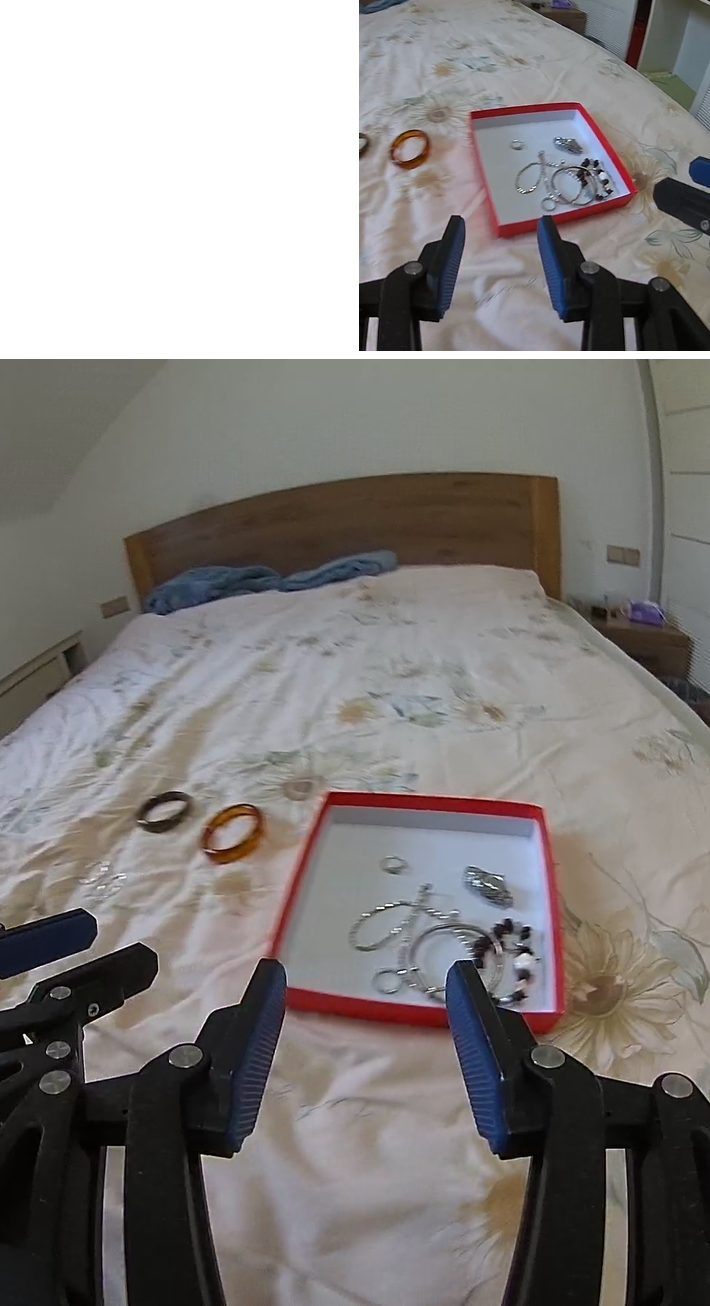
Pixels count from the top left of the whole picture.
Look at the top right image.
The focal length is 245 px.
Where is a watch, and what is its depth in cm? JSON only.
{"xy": [567, 145], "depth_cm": 39.7}
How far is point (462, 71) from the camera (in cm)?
58.2
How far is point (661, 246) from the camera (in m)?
0.265
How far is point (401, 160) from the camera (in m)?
0.375
